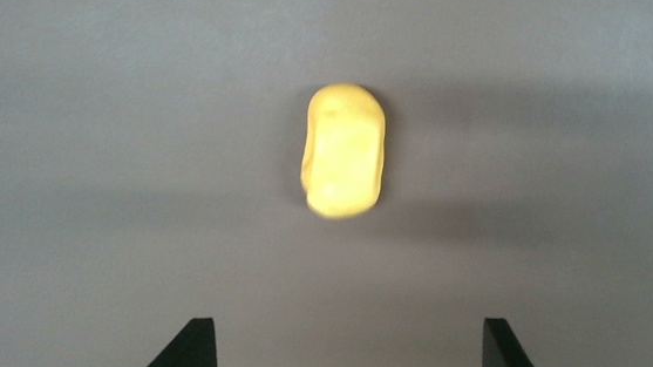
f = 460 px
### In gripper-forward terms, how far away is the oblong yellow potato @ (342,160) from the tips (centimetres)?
13 cm

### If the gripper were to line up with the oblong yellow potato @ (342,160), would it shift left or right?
Left

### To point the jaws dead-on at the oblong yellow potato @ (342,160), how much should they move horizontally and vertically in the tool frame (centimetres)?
1 cm to the left and 6 cm up

